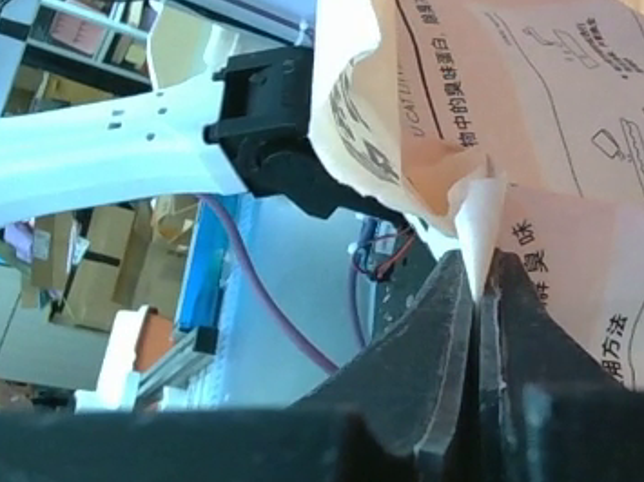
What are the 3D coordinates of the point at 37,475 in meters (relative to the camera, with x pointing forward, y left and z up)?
(0.036, 0.011, -0.010)

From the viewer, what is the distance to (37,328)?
3921mm

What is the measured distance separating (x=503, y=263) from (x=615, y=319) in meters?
0.036

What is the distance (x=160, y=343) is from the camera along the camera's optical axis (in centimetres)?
225.4

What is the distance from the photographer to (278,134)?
0.450 metres

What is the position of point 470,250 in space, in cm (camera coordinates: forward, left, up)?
(12.4, -2.4, -0.2)

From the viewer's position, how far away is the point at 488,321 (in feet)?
0.339

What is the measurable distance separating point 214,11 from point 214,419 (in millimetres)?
833

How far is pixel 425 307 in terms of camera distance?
0.110 meters

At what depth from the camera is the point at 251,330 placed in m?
0.830

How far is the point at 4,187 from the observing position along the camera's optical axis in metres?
0.510

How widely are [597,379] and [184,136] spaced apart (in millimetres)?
406

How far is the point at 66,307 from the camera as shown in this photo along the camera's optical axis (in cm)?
384.0

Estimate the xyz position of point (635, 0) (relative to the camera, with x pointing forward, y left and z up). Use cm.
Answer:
(38.4, -16.7, 12.8)

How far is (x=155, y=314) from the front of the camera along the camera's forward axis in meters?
2.304

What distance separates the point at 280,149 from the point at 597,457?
42.6cm
